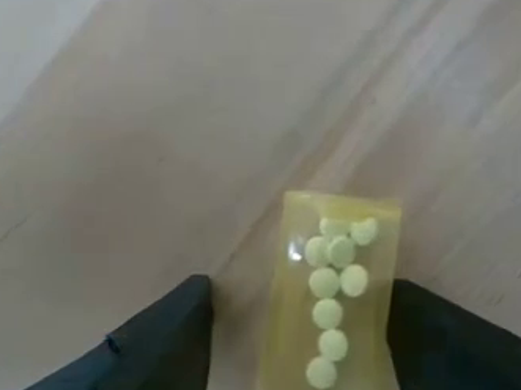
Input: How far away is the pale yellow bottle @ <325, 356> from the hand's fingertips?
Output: Close to 0.014 m.
